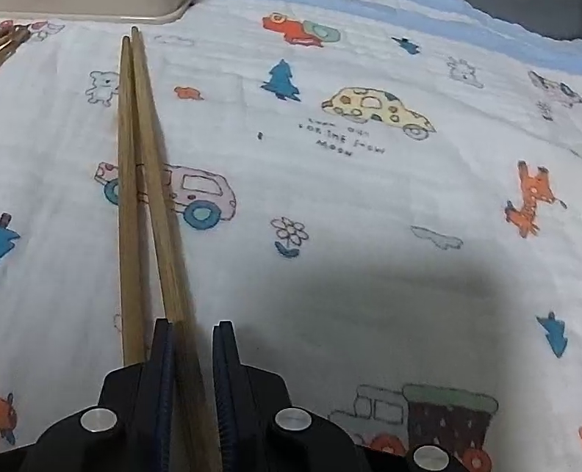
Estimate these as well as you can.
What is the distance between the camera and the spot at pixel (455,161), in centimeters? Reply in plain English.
The picture puts the spot at pixel (455,161) at a depth of 19.7 cm.
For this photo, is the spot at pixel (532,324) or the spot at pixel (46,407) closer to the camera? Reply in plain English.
Weighing the spot at pixel (532,324) against the spot at pixel (46,407) for camera distance, the nearer is the spot at pixel (46,407).
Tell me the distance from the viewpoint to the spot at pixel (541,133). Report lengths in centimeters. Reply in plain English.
The range from the camera to the spot at pixel (541,133) is 22.4 cm.
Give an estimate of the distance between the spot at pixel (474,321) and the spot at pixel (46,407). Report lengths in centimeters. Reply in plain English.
The vector from the spot at pixel (474,321) to the spot at pixel (46,407) has a length of 14.4 cm.
